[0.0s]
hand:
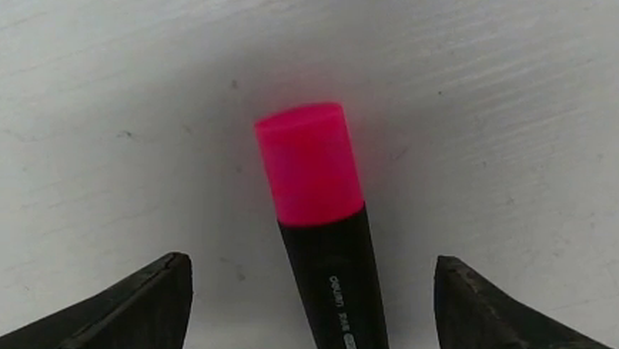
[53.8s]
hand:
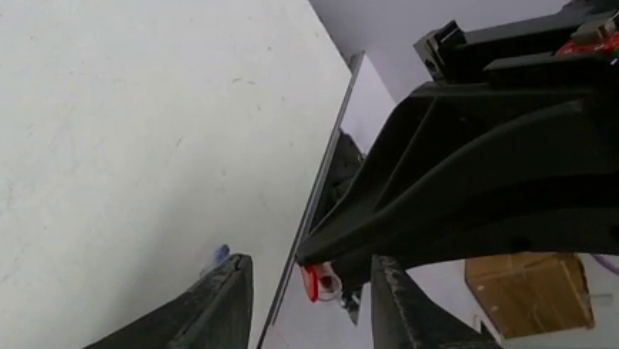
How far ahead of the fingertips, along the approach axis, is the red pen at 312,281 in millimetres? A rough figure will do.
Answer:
25 millimeters
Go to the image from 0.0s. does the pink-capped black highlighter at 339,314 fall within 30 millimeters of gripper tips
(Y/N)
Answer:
N
